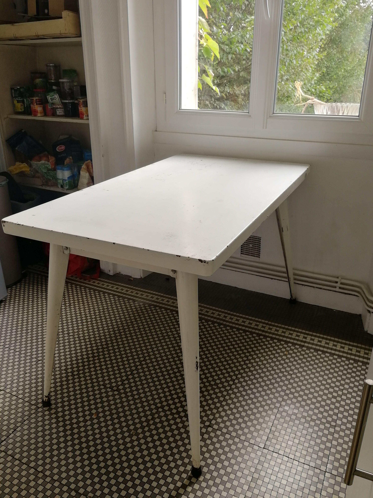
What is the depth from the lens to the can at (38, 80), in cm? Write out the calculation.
Edge pixels: (38, 71), (38, 89)
Actual span across the line of sight ≈ 11.1 cm
Span in pixels = 89 − 71 = 18 px
Focal length ≈ 390 px
Depth = focal length × actual span ÷ span in pixels = 390 × 11.1 ÷ 18 = 240.5 cm
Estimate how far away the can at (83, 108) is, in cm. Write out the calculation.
Edge pixels: (82, 97), (84, 119)
Actual span across the line of sight ≈ 12.9 cm
Span in pixels = √((84 − 82)² + (119 − 97)²) = 22 px
Depth = focal length × actual span ÷ span in pixels = 390 × 12.9 ÷ 22 = 228.7 cm
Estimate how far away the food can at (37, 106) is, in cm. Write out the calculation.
Edge pixels: (35, 97), (38, 116)
Actual span across the line of sight ≈ 12.4 cm
Span in pixels = √((38 − 35)² + (116 − 97)²) = 19 px
Depth = focal length × actual span ÷ span in pixels = 390 × 12.4 ÷ 19 = 254.5 cm
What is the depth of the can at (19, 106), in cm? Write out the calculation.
Edge pixels: (18, 97), (19, 114)
Actual span across the line of sight ≈ 11.2 cm
Span in pixels = √((19 − 18)² + (114 − 97)²) = 17 px
Depth = focal length × actual span ÷ span in pixels = 390 × 11.2 ÷ 17 = 256.9 cm
